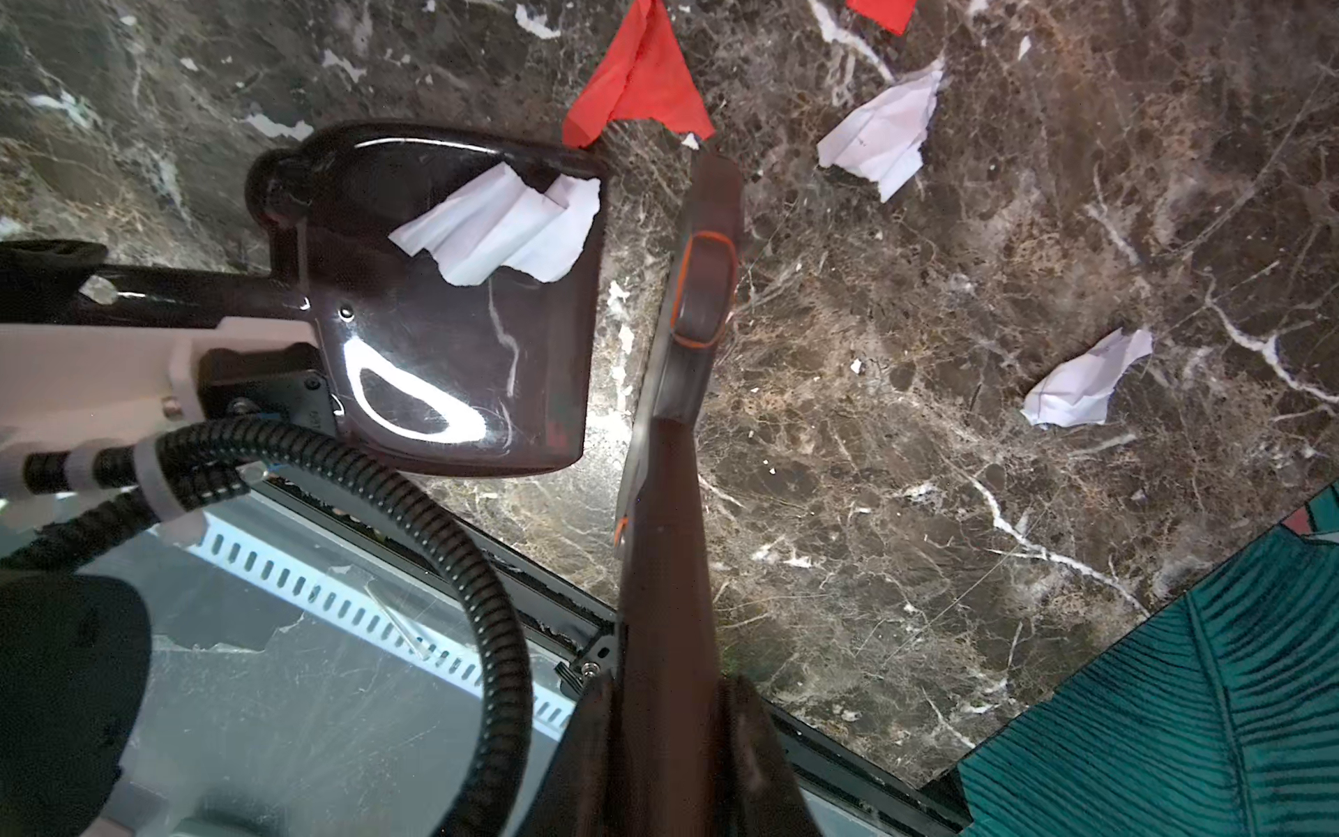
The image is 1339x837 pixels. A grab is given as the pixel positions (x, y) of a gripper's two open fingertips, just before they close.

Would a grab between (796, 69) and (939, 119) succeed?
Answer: No

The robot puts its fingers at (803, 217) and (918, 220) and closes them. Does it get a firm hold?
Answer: No

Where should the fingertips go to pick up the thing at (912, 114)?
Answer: [[810, 146], [932, 148]]

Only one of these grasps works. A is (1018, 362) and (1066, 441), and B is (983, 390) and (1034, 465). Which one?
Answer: A

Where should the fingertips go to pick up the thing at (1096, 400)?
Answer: [[1058, 338], [1079, 429]]

